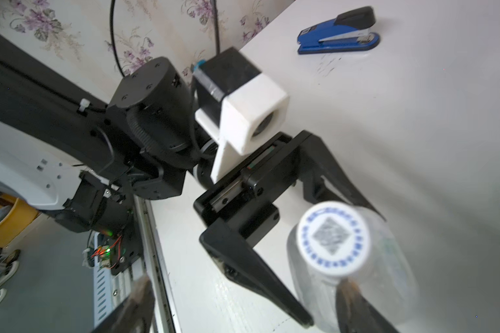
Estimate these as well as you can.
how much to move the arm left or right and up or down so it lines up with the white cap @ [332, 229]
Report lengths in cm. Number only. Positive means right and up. 3.8, 2.6
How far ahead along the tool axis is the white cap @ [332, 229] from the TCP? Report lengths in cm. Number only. 0.9
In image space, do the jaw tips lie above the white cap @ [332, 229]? no
